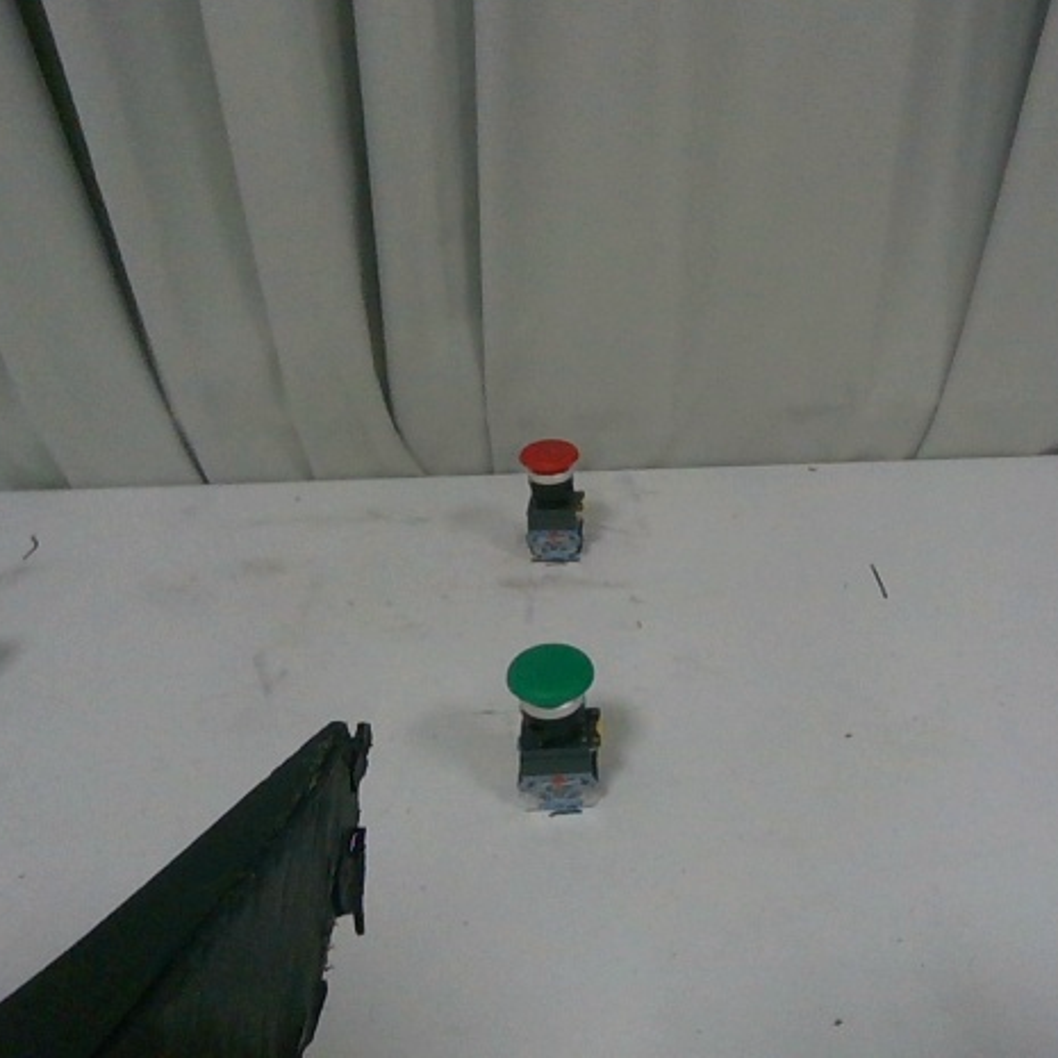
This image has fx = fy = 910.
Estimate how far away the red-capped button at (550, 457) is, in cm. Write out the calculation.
Real span ≈ 3.7 cm
Opposite edges: (519, 457), (576, 457)
Span in the image = 576 - 519 = 57 px
Distance = focal length × real span / span in the image = 910 × 3.7 / 57 = 59.1 cm
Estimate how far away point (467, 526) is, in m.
0.66
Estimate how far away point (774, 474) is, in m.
0.71
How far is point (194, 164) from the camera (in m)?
0.57
